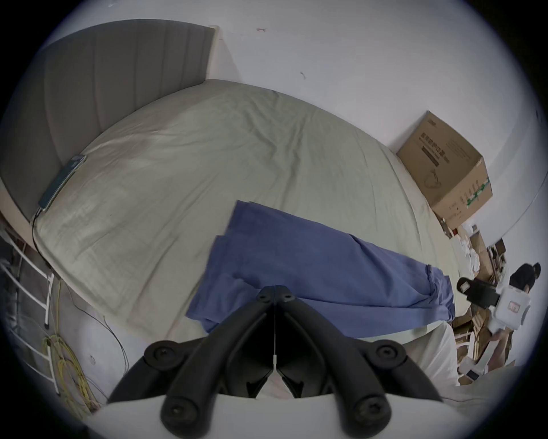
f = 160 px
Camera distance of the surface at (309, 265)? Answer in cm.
21.6 centimetres
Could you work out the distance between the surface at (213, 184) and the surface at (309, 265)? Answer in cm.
19.3 centimetres
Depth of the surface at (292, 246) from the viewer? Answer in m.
0.225 metres
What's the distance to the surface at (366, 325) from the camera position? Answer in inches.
7.1 inches
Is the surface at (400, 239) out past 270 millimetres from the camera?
yes
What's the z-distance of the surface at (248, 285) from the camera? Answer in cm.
17.2 centimetres
